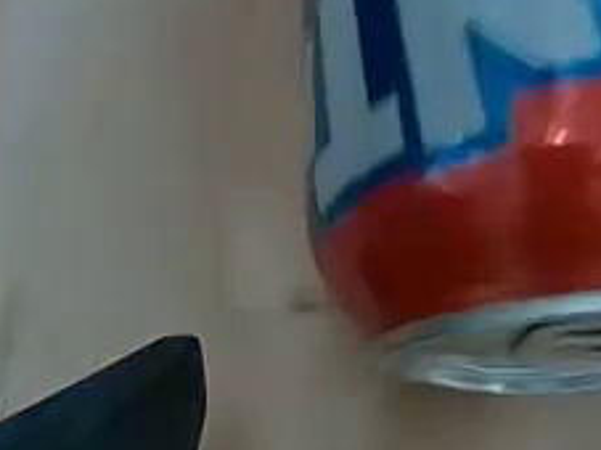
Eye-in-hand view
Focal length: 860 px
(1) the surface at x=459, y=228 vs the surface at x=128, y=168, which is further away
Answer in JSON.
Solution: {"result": "surface at x=128, y=168"}
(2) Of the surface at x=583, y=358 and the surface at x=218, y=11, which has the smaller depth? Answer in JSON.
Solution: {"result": "surface at x=583, y=358"}
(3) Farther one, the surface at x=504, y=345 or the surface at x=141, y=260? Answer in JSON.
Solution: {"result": "surface at x=141, y=260"}
